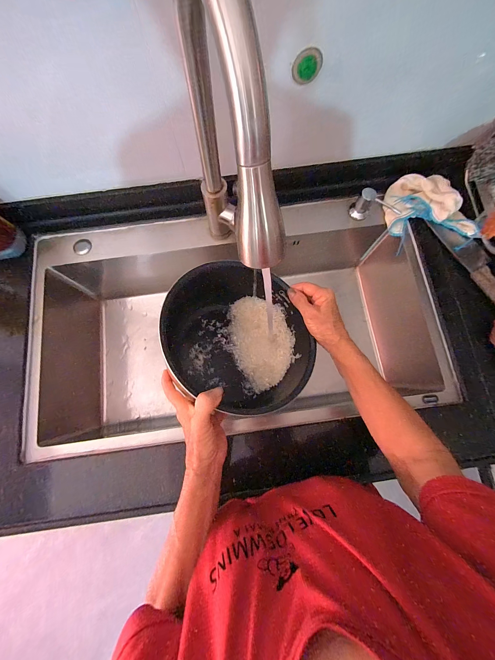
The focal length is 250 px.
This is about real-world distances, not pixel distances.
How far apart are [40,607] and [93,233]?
1.620 metres

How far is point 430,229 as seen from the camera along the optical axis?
529 millimetres

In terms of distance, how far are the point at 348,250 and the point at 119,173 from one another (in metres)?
0.601

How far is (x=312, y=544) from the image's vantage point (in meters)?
0.238

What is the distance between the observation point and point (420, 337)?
1.696ft

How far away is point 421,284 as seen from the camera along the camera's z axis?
515 millimetres

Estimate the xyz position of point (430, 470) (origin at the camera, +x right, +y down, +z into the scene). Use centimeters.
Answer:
(22.3, 17.1, 30.9)

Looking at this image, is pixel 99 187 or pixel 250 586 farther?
pixel 99 187

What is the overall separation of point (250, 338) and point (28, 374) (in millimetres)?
427

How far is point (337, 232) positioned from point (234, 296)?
1.420 ft

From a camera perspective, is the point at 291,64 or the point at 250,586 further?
the point at 291,64

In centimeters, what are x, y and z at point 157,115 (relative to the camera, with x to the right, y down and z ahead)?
(-13.9, -33.2, 39.3)

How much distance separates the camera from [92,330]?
0.645m

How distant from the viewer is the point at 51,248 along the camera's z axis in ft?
1.791

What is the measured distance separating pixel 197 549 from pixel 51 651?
1641 mm

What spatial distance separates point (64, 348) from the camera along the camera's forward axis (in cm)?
55.6

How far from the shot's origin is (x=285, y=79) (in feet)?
1.176

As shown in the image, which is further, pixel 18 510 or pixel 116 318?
pixel 116 318

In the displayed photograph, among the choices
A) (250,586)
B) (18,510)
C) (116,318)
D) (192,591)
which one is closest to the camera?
(250,586)

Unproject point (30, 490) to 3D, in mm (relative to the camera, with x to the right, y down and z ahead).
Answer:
(-372, 275, 435)

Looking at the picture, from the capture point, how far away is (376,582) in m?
0.187

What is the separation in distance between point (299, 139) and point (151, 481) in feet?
2.112

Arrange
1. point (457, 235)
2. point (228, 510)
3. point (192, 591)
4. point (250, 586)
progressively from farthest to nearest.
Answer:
point (457, 235) → point (228, 510) → point (192, 591) → point (250, 586)
